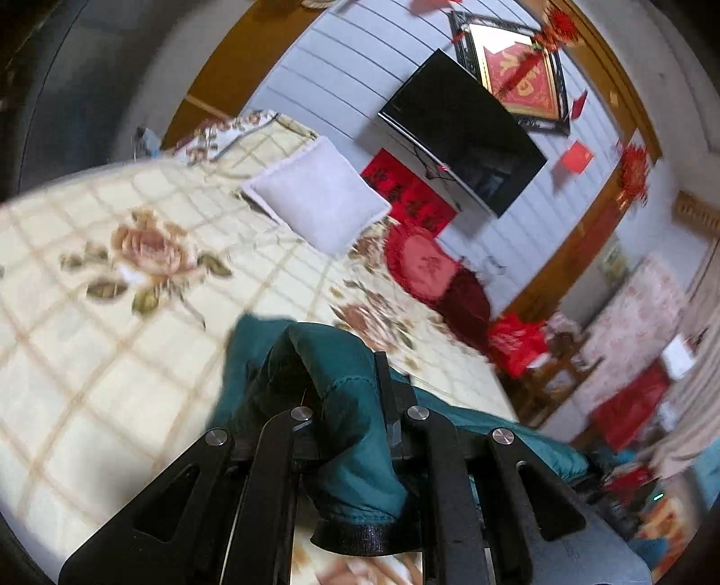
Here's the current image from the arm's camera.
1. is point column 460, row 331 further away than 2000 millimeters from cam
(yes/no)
no
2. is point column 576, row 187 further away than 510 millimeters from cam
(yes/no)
yes
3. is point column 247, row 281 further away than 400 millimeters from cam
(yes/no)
yes
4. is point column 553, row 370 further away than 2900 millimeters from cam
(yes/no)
no
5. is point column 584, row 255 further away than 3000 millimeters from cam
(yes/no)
no
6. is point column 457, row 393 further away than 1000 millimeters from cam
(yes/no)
no
